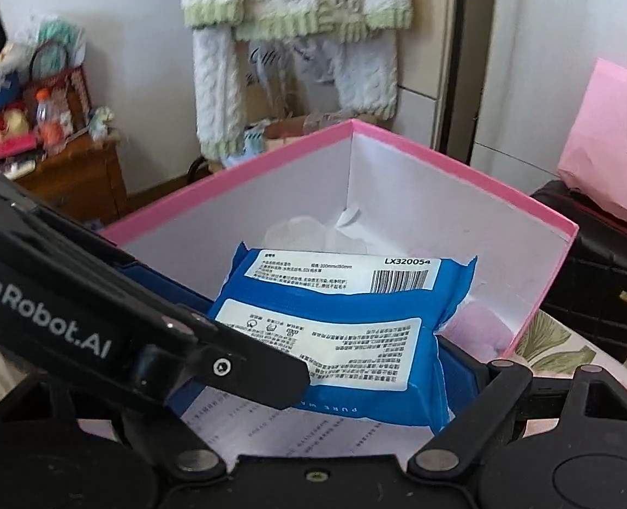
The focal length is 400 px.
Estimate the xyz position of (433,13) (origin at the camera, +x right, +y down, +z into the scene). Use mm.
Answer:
(317, -641, 913)

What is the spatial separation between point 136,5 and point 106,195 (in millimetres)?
667

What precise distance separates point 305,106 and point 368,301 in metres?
1.417

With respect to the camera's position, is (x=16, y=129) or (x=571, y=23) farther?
(x=16, y=129)

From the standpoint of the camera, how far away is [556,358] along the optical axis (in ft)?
0.910

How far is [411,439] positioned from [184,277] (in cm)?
18.7

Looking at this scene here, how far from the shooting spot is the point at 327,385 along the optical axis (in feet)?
0.433

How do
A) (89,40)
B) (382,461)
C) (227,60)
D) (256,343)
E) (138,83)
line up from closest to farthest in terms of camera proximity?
(382,461) → (256,343) → (227,60) → (89,40) → (138,83)

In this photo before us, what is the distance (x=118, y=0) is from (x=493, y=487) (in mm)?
1467

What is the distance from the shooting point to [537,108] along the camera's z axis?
2.483 ft

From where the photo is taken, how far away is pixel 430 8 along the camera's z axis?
90.8 centimetres

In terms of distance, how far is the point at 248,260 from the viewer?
188 mm

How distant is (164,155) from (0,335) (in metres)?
1.545

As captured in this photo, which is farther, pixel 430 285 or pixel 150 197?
pixel 150 197

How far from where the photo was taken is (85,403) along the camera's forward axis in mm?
78

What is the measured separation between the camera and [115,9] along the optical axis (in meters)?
1.041

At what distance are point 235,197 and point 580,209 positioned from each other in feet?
2.250

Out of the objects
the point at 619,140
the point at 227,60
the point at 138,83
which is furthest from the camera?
the point at 138,83

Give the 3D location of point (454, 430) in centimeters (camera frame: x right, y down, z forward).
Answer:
(2.5, 3.2, 6.6)

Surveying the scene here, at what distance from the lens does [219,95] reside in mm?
875

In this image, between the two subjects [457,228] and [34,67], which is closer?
[457,228]

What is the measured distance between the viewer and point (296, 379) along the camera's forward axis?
0.414 ft

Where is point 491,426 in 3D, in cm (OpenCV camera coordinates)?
(3.4, 3.3, 6.7)
